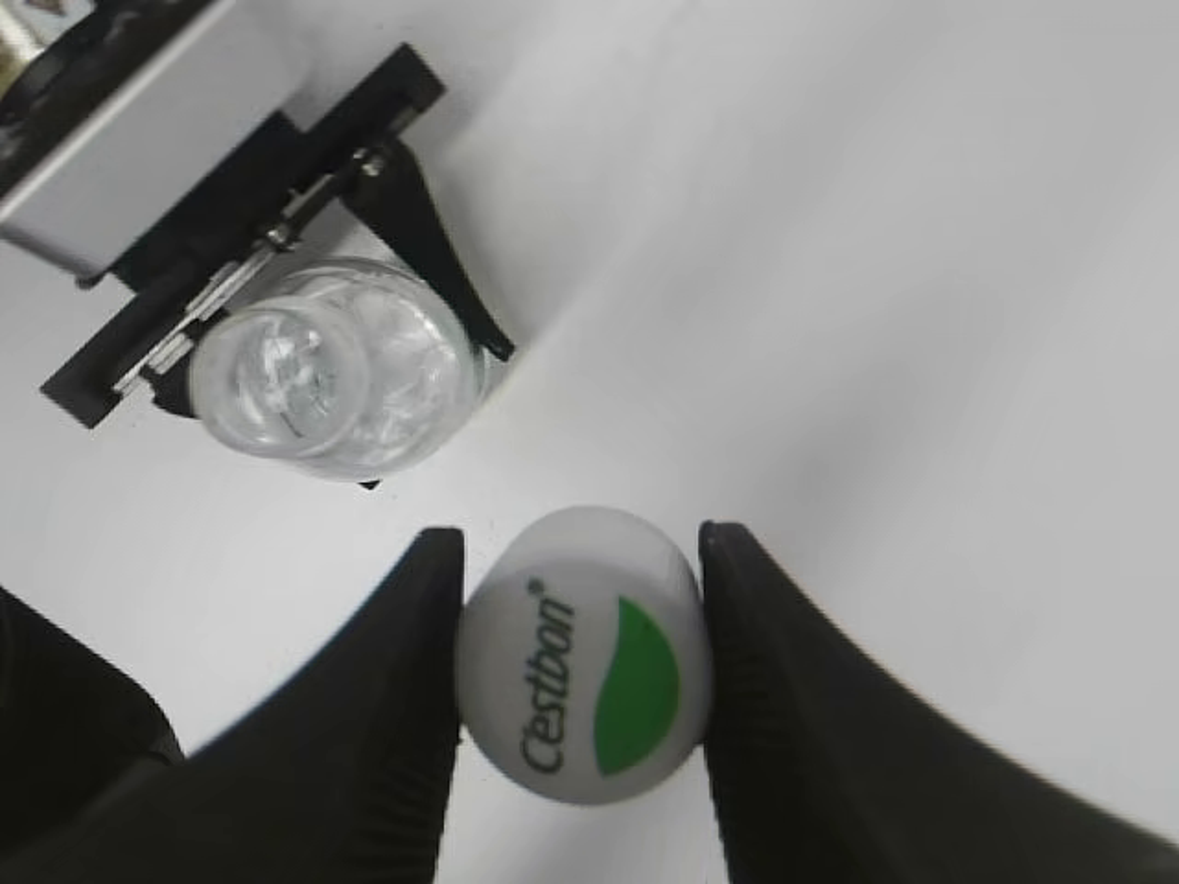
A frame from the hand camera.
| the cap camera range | 10 centimeters. |
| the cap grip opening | 3 centimeters. |
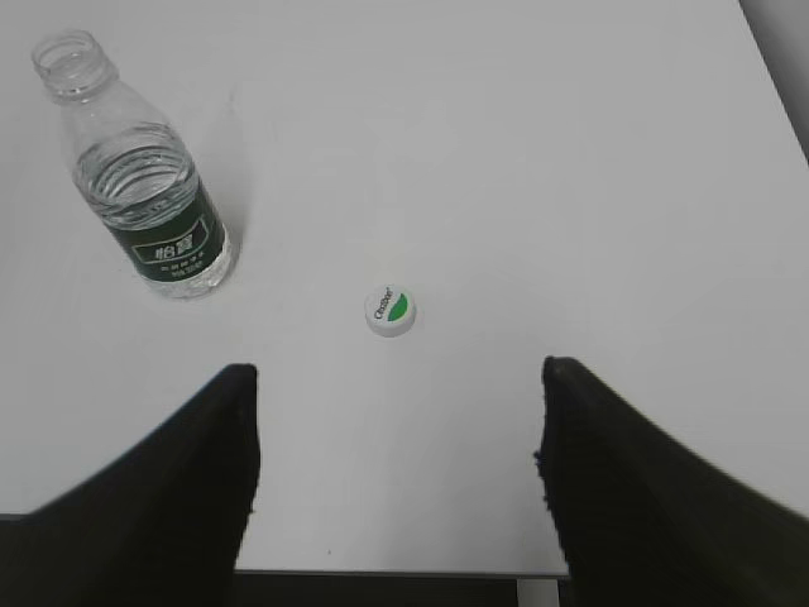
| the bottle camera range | 32 centimeters. |
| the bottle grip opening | 6 centimeters. |
